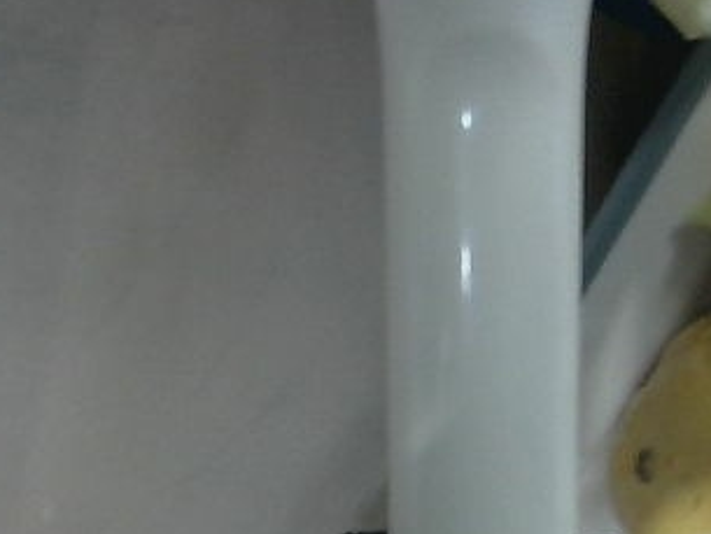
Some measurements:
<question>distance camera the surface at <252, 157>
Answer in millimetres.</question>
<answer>183 millimetres</answer>
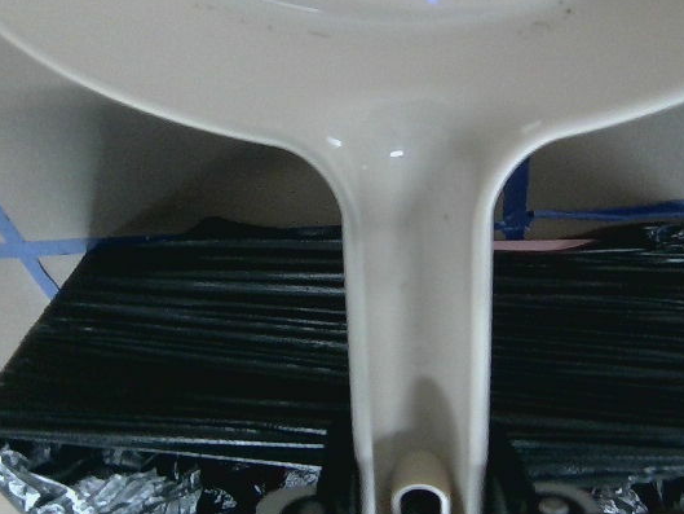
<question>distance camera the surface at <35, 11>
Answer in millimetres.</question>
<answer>124 millimetres</answer>
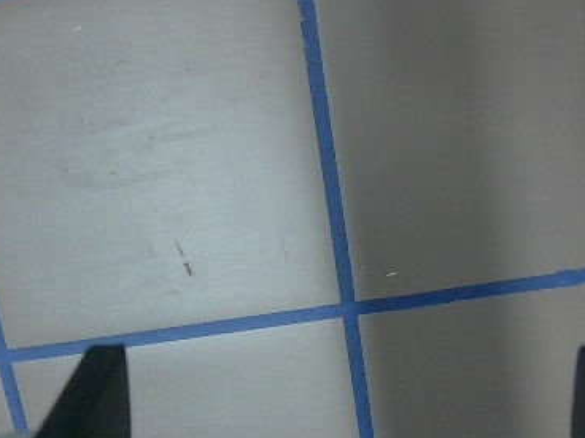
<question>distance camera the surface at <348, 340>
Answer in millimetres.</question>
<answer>508 millimetres</answer>
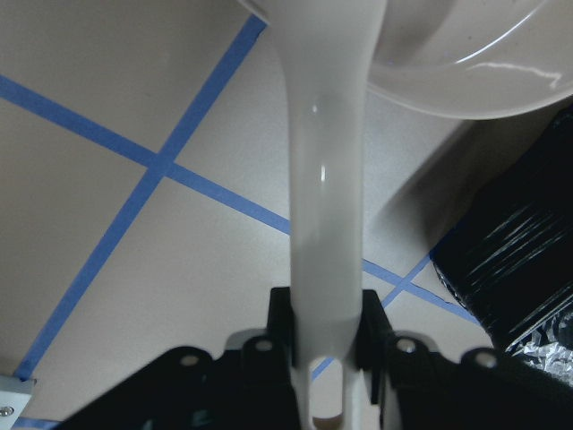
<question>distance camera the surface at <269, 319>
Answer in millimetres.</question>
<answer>130 millimetres</answer>
